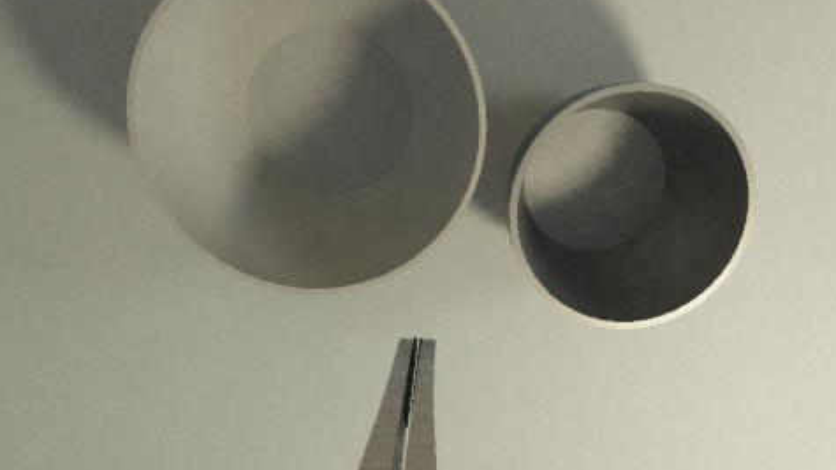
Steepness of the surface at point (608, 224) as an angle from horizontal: 0 degrees
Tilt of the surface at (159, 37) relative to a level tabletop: 86 degrees
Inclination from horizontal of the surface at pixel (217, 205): 71 degrees
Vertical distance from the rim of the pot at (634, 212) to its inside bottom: 8.3 cm
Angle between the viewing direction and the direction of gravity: 15 degrees
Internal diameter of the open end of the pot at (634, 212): 12.2 cm
